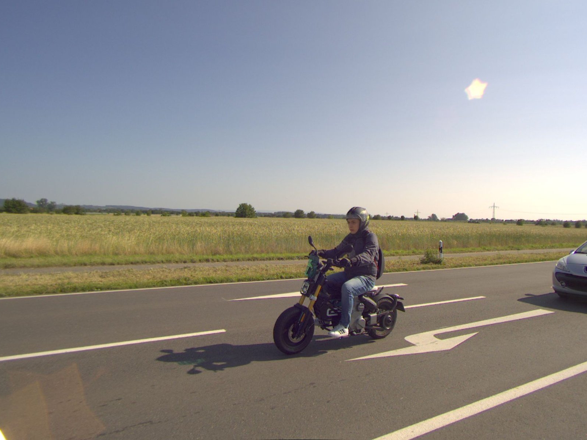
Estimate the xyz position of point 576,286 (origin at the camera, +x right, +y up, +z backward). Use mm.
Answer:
(5897, -1330, -7358)

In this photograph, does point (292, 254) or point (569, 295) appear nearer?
point (569, 295)

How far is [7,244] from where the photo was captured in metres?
14.7

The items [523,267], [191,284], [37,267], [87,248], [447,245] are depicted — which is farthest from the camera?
[447,245]

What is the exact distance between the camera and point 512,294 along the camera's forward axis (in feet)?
25.4

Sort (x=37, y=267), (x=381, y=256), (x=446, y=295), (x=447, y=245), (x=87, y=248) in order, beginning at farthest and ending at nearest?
(x=447, y=245), (x=87, y=248), (x=37, y=267), (x=446, y=295), (x=381, y=256)

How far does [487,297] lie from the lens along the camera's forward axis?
297 inches

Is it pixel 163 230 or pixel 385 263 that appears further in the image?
pixel 163 230

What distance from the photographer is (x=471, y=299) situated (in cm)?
740

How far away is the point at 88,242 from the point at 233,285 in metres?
11.1

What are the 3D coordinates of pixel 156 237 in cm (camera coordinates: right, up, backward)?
(-677, -83, -1807)

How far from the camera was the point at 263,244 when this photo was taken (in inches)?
763

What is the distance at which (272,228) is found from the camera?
67.4 feet

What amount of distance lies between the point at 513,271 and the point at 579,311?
5528 mm

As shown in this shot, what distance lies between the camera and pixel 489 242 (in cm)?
2666

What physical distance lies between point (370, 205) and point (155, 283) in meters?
6.06

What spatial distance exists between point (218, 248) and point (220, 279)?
889 centimetres

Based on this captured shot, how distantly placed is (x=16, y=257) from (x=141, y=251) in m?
4.34

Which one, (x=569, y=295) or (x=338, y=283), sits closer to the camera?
(x=338, y=283)

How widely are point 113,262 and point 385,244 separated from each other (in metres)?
12.3

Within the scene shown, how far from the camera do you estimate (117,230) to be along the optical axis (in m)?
19.3

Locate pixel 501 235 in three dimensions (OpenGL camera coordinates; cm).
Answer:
(1728, -128, -2952)

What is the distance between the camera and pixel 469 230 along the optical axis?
90.5 ft
